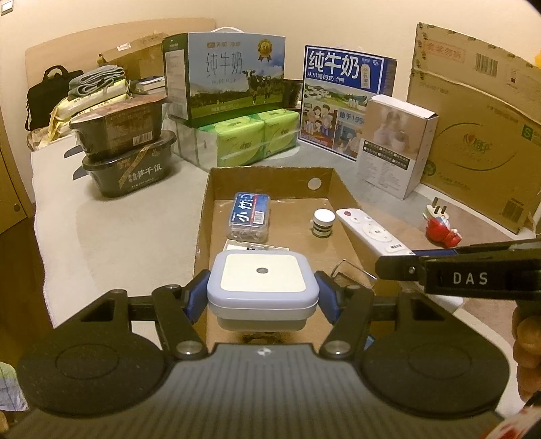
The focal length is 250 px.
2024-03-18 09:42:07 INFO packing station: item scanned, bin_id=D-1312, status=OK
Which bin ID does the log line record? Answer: D-1312
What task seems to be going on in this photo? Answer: The gripper seems to be putting a white object into a cardboard box or taking it out.
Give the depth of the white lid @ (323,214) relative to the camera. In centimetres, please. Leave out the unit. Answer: 36.3
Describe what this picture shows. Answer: A black gripper holds a white, rounded-square object over an open cardboard box on a table, with cartons, green packs and stacked black containers around it.
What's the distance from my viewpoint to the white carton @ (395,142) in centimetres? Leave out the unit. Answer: 43.2
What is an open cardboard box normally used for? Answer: It is normally used for storing or carrying items.
